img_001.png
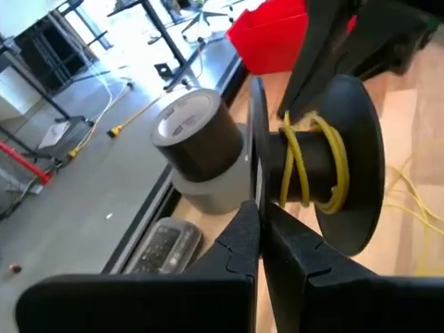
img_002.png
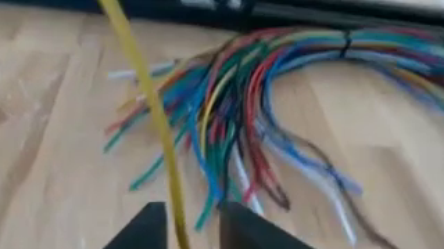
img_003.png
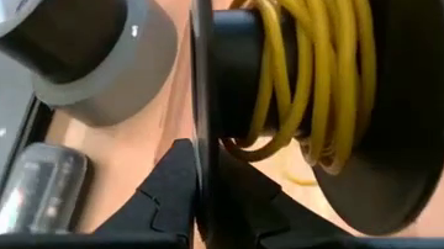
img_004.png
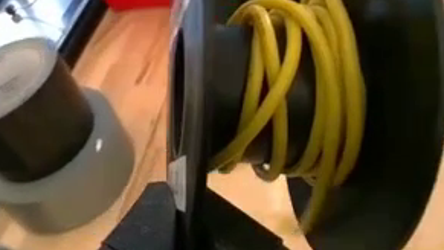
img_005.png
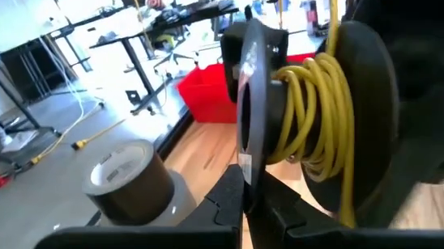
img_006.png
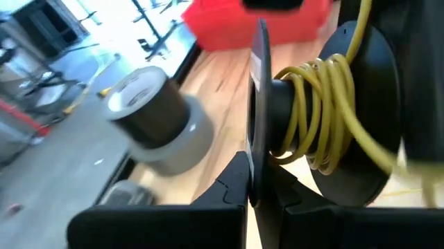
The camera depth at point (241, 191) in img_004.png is 40.2 cm.
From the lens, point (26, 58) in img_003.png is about 29.0 cm away.
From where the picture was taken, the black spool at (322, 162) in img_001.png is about 11.2 cm away.
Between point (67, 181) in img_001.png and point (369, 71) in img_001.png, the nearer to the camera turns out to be point (369, 71) in img_001.png.
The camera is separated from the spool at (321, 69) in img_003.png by 9.9 cm.
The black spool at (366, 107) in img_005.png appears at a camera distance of 9.3 cm.
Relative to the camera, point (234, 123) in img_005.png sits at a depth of 58.1 cm.
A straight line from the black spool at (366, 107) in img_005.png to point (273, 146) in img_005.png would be 3.5 cm long.
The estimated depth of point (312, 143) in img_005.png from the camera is 10.3 cm.
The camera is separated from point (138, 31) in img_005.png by 237.8 cm.
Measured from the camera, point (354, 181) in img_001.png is 10.8 cm away.
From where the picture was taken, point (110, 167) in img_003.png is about 33.3 cm away.
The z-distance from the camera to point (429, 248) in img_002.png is 23.2 cm.
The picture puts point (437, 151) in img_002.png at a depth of 30.3 cm.
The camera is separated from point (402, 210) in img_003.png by 9.8 cm.
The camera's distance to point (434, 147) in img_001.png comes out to 33.3 cm.
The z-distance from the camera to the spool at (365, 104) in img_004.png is 10.7 cm.
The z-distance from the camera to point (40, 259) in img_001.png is 200.1 cm.
